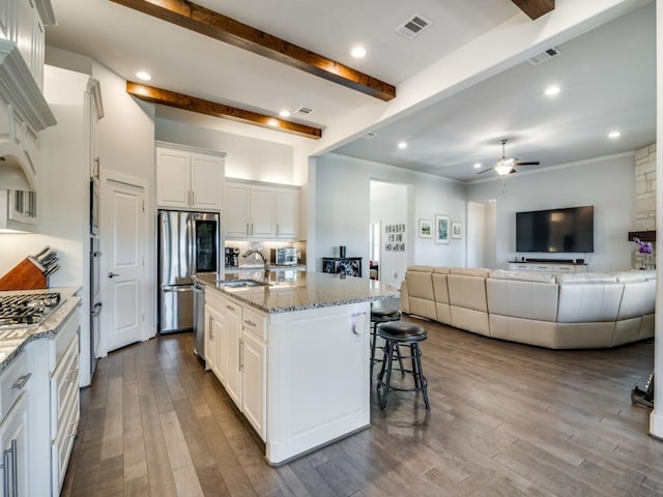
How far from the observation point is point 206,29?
8.47ft

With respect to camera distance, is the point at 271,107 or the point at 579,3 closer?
the point at 579,3

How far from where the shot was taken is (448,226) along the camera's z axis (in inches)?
336

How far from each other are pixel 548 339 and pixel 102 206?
5.29 m

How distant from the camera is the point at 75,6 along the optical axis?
99.7 inches

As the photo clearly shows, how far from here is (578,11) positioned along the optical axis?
2.21m

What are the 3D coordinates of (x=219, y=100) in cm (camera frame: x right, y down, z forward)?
(-151, -198, 421)

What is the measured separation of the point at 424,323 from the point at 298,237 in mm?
2683

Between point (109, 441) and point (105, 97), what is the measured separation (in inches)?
137

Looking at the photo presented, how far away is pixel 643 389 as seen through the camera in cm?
268

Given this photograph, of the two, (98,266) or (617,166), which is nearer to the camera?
(98,266)

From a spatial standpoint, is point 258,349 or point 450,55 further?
point 450,55

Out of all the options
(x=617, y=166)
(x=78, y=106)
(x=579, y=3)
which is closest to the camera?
(x=579, y=3)

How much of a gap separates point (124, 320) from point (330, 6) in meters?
3.96

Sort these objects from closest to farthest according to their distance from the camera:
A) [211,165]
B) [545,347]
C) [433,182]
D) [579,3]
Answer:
[579,3] < [545,347] < [211,165] < [433,182]

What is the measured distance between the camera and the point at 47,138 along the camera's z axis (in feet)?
8.20

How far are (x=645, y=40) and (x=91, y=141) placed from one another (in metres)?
5.10

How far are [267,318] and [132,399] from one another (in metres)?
1.66

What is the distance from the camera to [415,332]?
238 cm

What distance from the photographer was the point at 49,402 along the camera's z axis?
1.31 metres

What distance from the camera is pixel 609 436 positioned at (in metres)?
2.04

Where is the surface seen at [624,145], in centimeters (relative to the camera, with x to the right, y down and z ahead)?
(543, -191, 580)

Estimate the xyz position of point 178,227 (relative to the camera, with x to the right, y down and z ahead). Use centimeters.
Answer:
(-211, -29, 432)
